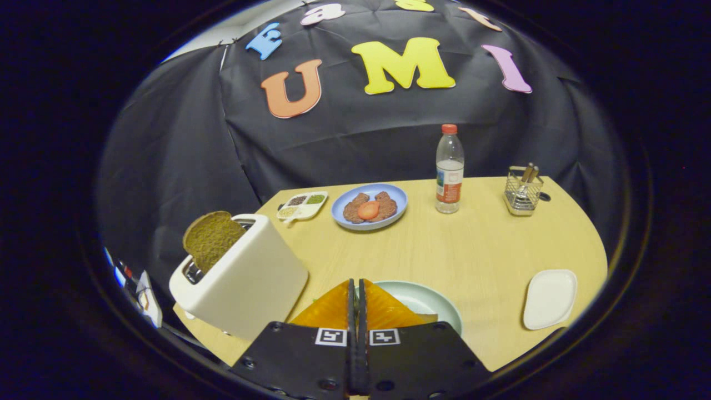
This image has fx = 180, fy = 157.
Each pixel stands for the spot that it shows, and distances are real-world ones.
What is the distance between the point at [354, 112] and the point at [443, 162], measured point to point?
roughly 0.471m
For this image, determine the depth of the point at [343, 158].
roughly 0.741m
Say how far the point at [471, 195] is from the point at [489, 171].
roughly 0.309m
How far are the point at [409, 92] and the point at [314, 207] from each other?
roughly 0.595m
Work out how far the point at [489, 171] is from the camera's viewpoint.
roughly 0.609m
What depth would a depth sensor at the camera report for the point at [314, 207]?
roughly 0.544m
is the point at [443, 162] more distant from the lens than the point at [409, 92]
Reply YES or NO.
NO
